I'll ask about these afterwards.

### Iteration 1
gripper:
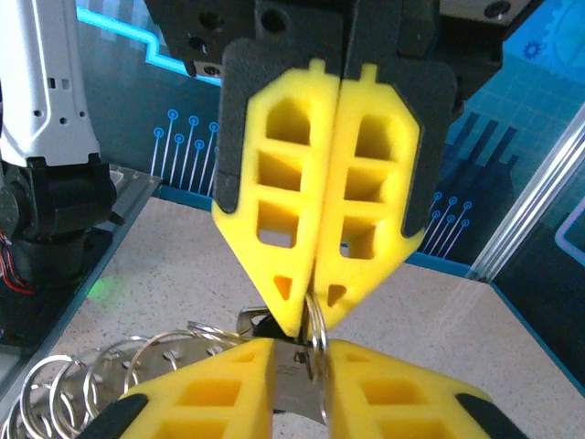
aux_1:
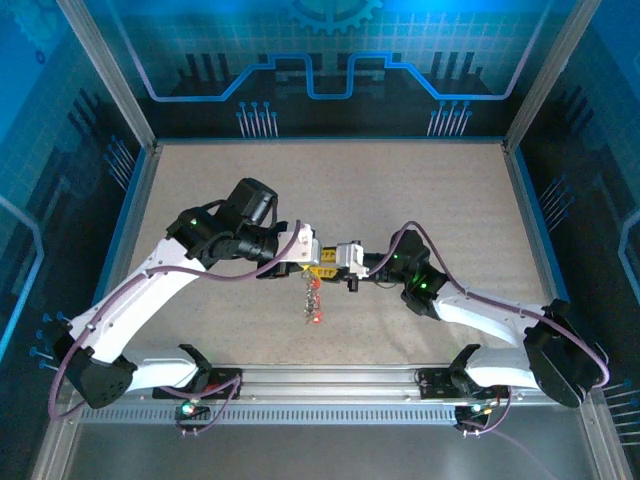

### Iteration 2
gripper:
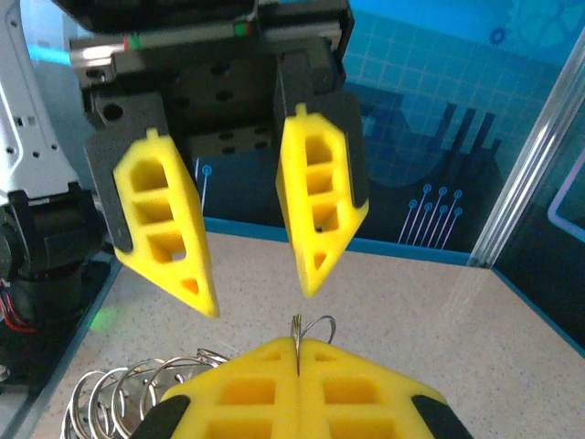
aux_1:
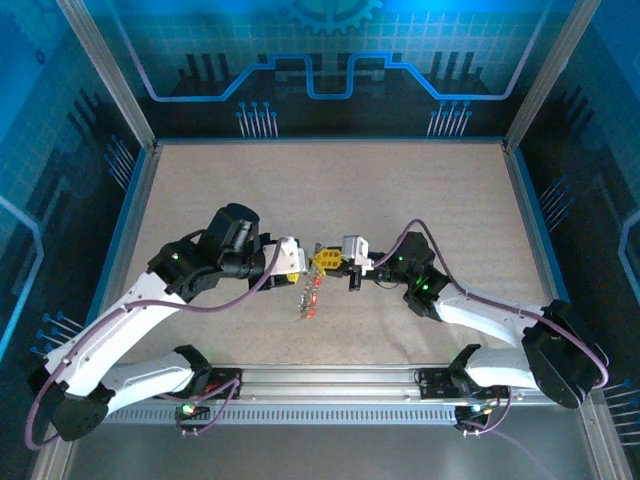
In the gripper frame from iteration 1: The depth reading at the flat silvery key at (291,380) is 10.3 centimetres.
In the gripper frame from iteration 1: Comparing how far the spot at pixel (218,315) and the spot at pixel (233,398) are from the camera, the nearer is the spot at pixel (233,398).
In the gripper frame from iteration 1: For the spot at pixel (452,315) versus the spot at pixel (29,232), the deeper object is the spot at pixel (452,315).
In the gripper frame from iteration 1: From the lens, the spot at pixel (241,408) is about 6.0 centimetres away.
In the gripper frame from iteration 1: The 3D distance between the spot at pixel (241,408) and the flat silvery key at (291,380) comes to 4.5 centimetres.
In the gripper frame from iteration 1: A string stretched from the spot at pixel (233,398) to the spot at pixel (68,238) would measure 36.2 centimetres.
